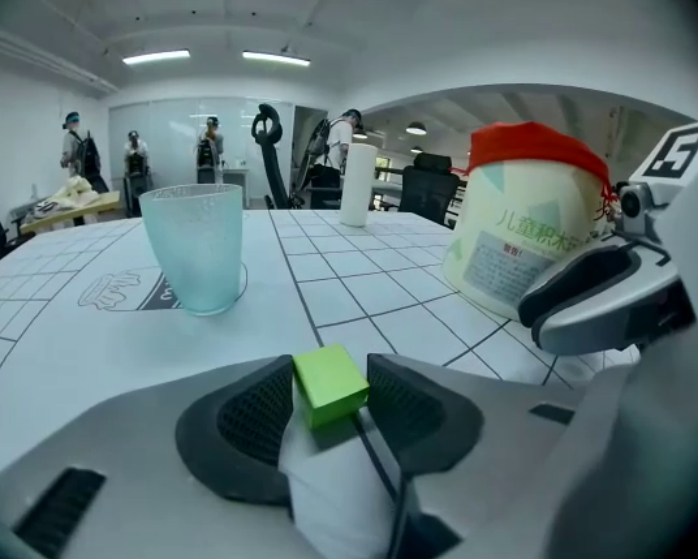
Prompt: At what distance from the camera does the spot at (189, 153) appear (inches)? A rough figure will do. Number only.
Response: 112

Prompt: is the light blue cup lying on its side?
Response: no, the cup is standing upright.

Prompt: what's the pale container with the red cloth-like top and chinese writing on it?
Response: it looks like a tub for children's building blocks.

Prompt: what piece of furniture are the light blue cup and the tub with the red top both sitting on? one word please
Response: table

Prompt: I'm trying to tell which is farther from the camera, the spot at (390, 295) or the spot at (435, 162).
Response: spot at (435, 162)

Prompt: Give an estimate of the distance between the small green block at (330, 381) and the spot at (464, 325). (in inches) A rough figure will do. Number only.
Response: 6

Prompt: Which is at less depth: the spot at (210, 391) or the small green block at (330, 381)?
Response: spot at (210, 391)

